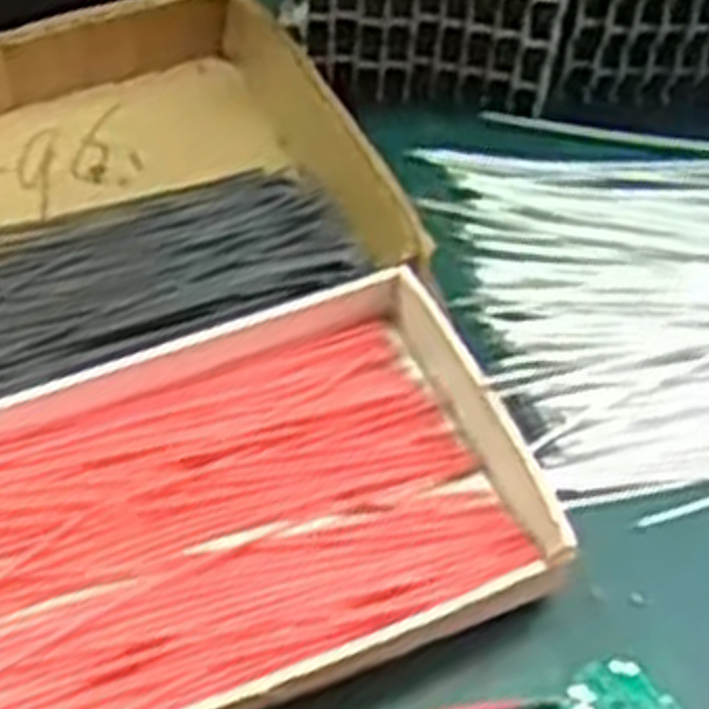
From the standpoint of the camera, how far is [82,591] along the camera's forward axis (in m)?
0.37

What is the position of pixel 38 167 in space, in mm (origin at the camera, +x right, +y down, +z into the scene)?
(-92, -54, 441)

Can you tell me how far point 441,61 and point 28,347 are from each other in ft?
0.50

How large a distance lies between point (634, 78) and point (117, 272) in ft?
0.55

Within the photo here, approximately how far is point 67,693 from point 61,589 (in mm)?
27

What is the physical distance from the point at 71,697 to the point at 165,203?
5.77 inches

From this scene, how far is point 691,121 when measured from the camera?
0.48 m

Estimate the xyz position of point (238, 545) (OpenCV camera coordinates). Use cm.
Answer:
(-2.8, 4.7, 37.8)

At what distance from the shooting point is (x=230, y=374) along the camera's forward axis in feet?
1.34

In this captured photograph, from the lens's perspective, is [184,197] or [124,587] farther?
[184,197]

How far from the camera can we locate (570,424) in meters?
0.41

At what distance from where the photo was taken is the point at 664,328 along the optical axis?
0.42 meters

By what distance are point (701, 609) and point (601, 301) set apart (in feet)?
0.29

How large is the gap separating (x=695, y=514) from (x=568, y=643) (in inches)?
1.92

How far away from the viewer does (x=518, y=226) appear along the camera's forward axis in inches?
17.54

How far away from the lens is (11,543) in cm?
37.3

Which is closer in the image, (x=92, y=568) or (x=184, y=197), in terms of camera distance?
(x=92, y=568)

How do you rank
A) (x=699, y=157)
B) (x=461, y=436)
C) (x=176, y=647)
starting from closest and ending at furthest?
(x=176, y=647) < (x=461, y=436) < (x=699, y=157)

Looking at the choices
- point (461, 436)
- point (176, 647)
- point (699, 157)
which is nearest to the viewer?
point (176, 647)

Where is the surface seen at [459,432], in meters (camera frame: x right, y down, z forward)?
(0.027, 0.020, 0.403)

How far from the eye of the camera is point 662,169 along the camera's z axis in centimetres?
46.1

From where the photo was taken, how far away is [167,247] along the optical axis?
1.384ft

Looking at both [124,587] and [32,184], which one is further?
[32,184]
